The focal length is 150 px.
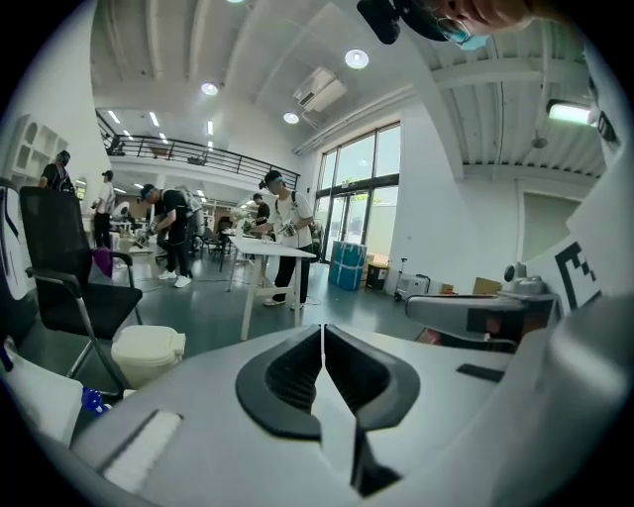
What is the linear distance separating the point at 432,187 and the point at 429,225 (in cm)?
73.8

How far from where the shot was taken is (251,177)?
462.8cm

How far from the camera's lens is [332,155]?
498.1 cm

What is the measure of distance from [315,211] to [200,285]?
4.515m

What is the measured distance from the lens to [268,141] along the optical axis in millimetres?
4857

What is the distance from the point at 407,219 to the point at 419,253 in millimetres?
733

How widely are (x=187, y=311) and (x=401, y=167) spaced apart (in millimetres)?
4253

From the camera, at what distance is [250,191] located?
492.7 cm

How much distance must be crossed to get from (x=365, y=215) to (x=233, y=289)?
11.347ft

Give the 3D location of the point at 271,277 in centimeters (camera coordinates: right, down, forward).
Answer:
(-86.0, 48.1, 266.0)

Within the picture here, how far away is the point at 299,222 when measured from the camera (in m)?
1.538

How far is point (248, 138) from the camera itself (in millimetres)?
4429

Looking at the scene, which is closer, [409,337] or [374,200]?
[409,337]

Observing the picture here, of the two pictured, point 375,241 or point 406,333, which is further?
point 375,241

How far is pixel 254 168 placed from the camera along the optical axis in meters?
4.799

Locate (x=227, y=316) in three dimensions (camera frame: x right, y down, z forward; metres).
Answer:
(-0.882, 0.627, 1.249)

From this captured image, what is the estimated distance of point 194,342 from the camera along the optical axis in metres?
0.808

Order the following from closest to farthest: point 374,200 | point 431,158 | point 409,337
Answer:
point 409,337 < point 431,158 < point 374,200

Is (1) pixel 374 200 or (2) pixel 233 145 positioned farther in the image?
(2) pixel 233 145

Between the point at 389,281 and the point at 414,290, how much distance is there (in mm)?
772

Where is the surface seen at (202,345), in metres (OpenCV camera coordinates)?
(-0.837, 0.676, 0.813)

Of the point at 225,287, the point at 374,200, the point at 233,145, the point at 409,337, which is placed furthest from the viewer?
the point at 233,145

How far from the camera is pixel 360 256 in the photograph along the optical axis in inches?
105.74
